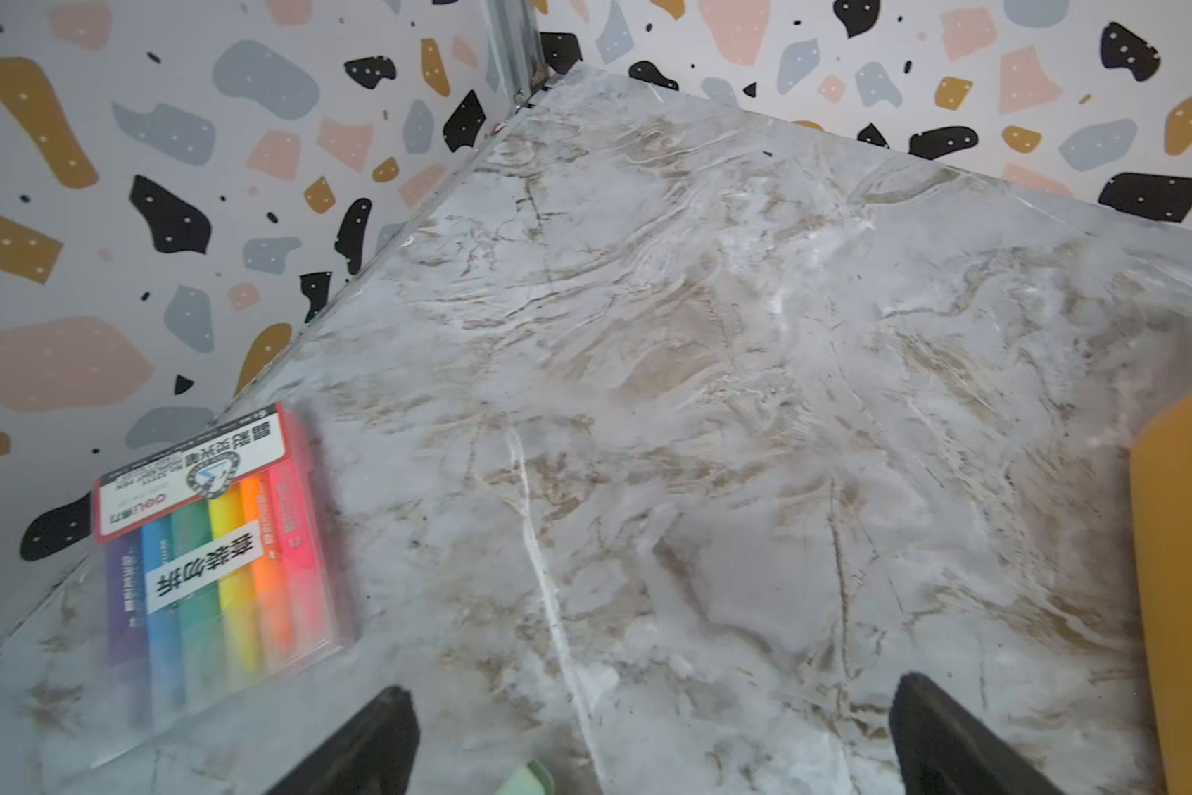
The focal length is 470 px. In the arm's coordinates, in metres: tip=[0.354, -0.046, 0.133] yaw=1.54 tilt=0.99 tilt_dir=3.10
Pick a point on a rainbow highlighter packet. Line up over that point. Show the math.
Rainbow highlighter packet: pixel (222, 614)
Where the gripper would land: (640, 720)
Offset right in the picture ≈ -0.188 m
Offset up in the picture ≈ 0.040 m
Picture right, in the arm's axes = (cos(yaw), sin(yaw)) = (cos(1.54), sin(1.54)) = (0.031, 1.000)
Picture up, in the arm's axes = (-sin(yaw), cos(yaw)) = (-1.000, 0.031)
Move = offset right * picture right + offset up * picture up = -0.188 * (0.031, 1.000) + 0.040 * (-1.000, 0.031) = (-0.046, -0.187) m
Target = tip + move = (0.354, -0.046) + (-0.046, -0.187) = (0.308, -0.233) m
Length of the move = sqrt((-0.046)^2 + (-0.187)^2) = 0.193 m
Lined up to begin with (within 0.02 m)? 0.193 >= 0.02, so no
